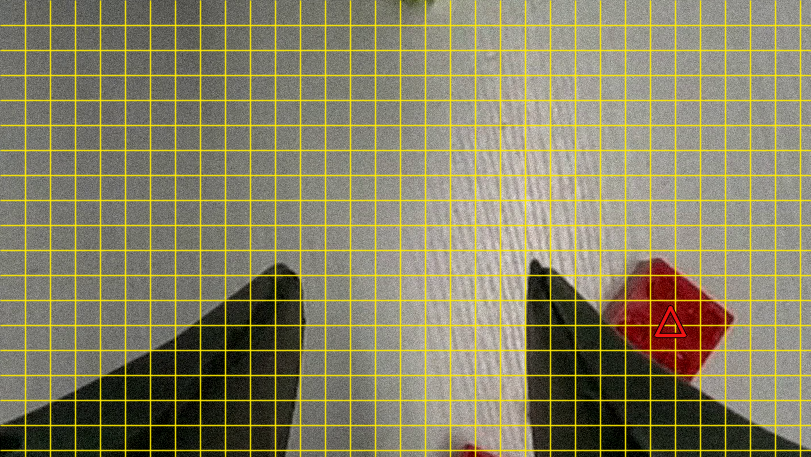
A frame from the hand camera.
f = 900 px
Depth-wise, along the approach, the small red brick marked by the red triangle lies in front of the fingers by 2.5 inches.
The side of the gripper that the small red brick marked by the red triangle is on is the right.
